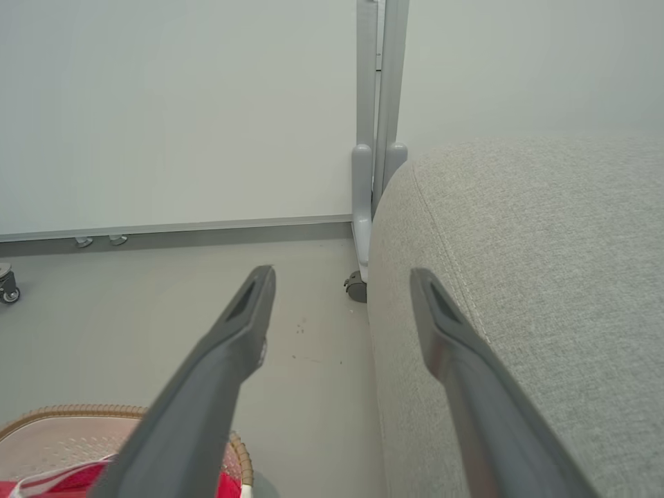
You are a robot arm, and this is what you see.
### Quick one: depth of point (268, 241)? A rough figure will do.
0.81 meters

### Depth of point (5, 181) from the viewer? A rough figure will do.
0.66 meters

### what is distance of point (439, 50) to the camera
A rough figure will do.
0.56 meters

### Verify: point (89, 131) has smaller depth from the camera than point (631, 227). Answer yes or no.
no

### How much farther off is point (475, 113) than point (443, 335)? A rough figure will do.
0.55 meters

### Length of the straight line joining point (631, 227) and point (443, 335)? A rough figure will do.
0.23 meters

